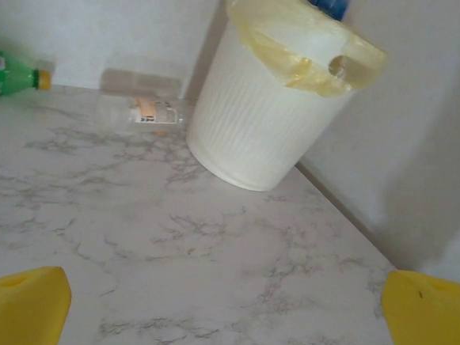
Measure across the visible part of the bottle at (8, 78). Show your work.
Physical size ≈ 5.5 cm
Edge pixels: (6, 94), (11, 56)
Apparent size = sqrt((11 - 6)^2 + (94 - 56)^2) = 38 px
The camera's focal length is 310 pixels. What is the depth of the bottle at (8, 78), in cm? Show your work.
Distance from the camera = focal length * physical size / apparent size = 310 * 5.5 / 38 = 44.9 cm
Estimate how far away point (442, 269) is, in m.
0.618
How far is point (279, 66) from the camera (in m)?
0.418
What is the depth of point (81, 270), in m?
0.321
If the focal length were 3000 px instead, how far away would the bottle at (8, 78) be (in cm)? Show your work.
Distance from the camera = focal length * physical size / apparent size = 3000 * 5.5 / 38 = 434.2 cm
